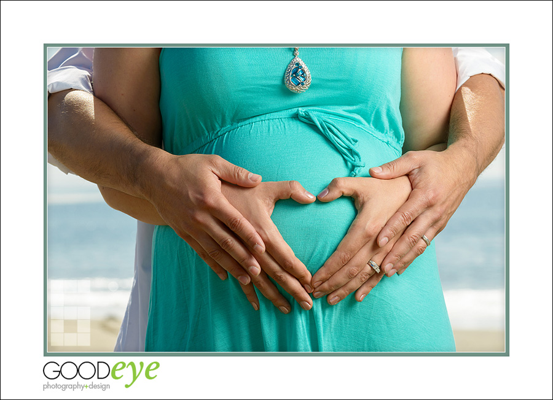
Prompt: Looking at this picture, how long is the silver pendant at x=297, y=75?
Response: Looks like 2.3 in.

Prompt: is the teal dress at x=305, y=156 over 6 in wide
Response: Yes

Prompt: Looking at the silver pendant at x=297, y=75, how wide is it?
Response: Roughly 1.3 in.

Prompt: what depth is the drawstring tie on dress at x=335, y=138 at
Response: 30.1 in.

